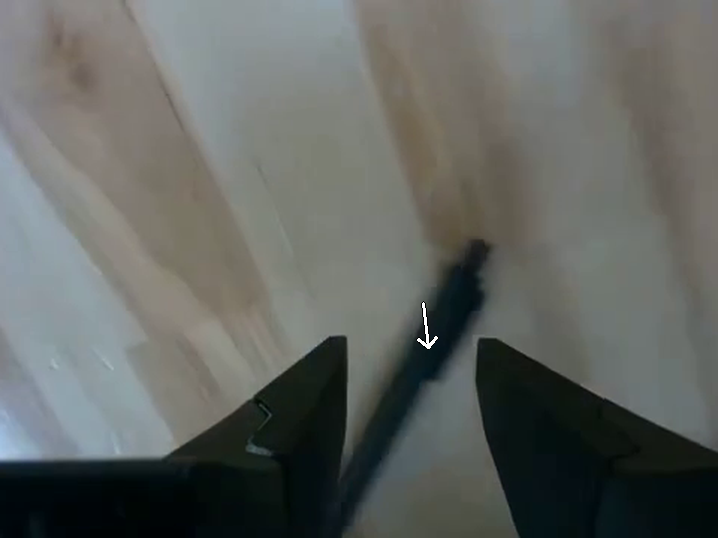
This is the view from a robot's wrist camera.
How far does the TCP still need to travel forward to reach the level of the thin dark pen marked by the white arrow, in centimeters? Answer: 3.3
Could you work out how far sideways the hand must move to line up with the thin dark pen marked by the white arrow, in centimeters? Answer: right: 0.8
